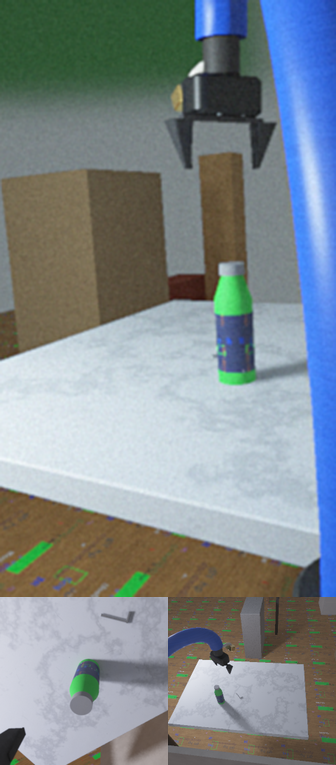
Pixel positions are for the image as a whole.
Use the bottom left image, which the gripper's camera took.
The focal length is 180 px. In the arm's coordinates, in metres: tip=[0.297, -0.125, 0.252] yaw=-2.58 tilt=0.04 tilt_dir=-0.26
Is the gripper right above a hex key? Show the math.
Hex key: pixel (117, 618)
Where the gripper would land: (101, 643)
Gap right in the image ≈ 0.029 m
Gap up in the image ≈ 0.046 m
Image right, in the arm's axes = (cos(yaw), sin(yaw)) = (cos(-2.58), sin(-2.58)) = (-0.846, -0.533)
Image up, in the arm's axes = (-sin(yaw), cos(yaw)) = (0.533, -0.846)
Move = gap right × image right + gap up × image up = 0.029 × (-0.846, -0.533) + 0.046 × (0.533, -0.846) = (0.000, -0.054) m
New position = tip + move = (0.297, -0.125) + (0.000, -0.054) = (0.297, -0.179) m
Distance to move = √(0.000² + (-0.054)²) = 0.054 m
Lined up (within 0.02 m)? 0.054 ≥ 0.02, so no
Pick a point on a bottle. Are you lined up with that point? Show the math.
Bottle: pixel (84, 687)
Where the gripper would land: (101, 643)
Gap right in the image ≈ -0.024 m
Gap up in the image ≈ -0.037 m
Image right, in the arm's axes = (cos(yaw), sin(yaw)) = (cos(-2.58), sin(-2.58)) = (-0.846, -0.533)
Image up, in the arm's axes = (-sin(yaw), cos(yaw)) = (0.533, -0.846)
Move = gap right × image right + gap up × image up = -0.024 × (-0.846, -0.533) + (-0.037) × (0.533, -0.846) = (0.001, 0.044) m
New position = tip + move = (0.297, -0.125) + (0.001, 0.044) = (0.298, -0.081) m
Distance to move = √(0.001² + 0.044²) = 0.044 m
Lined up (within 0.02 m)? 0.044 ≥ 0.02, so no
